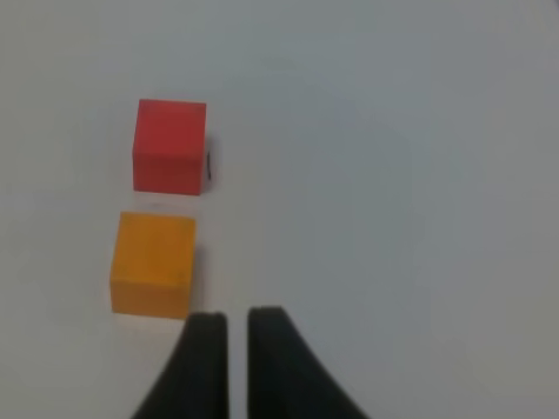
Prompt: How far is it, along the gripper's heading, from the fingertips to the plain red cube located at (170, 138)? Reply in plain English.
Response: The plain red cube located at (170, 138) is 11.1 inches ahead.

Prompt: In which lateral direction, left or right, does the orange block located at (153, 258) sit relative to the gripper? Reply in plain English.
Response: Left, judging by the image.

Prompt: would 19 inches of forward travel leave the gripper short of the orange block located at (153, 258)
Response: No.

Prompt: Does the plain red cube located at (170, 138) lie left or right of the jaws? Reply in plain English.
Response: Left, that's it.

